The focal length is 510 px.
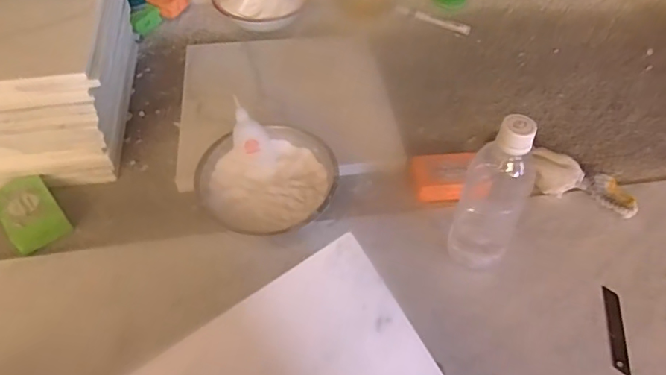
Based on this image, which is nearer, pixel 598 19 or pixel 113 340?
pixel 113 340

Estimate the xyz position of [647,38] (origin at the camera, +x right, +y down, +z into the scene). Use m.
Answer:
(0.575, -0.271, 0.897)

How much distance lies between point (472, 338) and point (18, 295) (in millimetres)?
486

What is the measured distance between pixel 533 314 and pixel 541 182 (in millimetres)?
184

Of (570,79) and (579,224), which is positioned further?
(570,79)

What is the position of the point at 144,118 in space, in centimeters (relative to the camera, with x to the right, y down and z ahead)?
(-27.2, -10.0, 75.9)

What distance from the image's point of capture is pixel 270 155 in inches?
25.43

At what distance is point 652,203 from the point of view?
0.631m

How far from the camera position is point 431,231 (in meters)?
0.603

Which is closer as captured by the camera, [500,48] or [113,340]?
[113,340]

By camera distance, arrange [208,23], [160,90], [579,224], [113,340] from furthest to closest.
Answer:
[208,23] → [160,90] → [579,224] → [113,340]

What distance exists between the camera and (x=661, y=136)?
0.733m

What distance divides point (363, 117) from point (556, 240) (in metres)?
0.322

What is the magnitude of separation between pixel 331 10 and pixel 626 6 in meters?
0.576

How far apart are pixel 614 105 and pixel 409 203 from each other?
1.316 feet

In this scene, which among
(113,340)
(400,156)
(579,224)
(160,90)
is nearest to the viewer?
(113,340)

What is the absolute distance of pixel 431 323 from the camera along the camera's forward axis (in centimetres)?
54.8

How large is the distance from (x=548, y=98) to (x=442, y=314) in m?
0.425

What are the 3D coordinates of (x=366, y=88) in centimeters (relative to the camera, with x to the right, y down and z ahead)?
(5.6, -15.7, 80.8)

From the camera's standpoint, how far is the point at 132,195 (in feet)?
2.209

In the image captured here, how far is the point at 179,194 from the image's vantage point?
0.663 m

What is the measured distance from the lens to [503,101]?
0.781 meters

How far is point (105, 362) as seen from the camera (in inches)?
20.74
